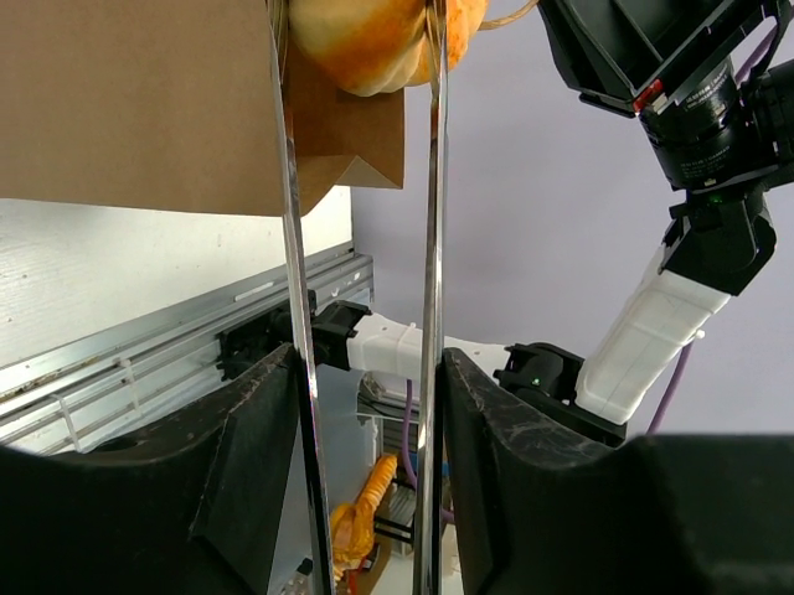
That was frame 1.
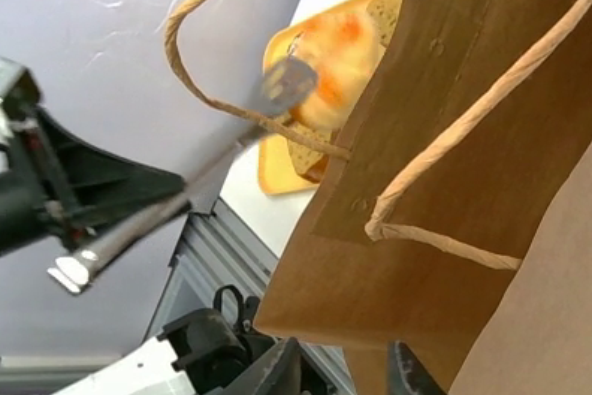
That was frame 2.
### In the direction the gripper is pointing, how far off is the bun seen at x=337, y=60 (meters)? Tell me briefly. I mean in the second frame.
Estimated 0.383m.

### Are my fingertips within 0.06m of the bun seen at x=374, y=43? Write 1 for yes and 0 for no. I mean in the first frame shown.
0

